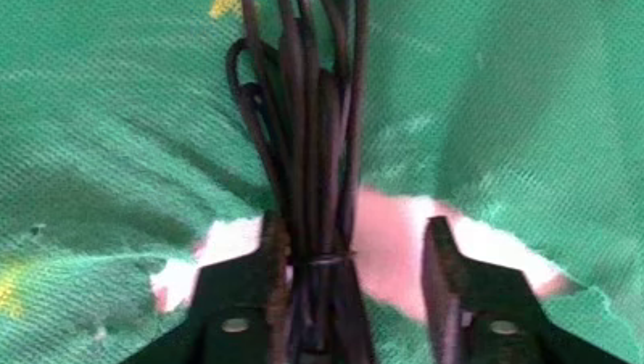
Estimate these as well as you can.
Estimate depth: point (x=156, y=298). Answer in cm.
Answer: 16.2 cm
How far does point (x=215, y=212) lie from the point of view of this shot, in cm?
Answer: 16.6 cm
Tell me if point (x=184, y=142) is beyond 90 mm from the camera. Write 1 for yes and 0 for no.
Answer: 1
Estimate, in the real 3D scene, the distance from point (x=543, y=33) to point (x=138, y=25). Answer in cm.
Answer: 9.9 cm
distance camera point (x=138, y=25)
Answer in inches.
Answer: 6.5 in
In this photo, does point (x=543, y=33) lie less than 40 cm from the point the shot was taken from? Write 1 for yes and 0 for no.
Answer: 1
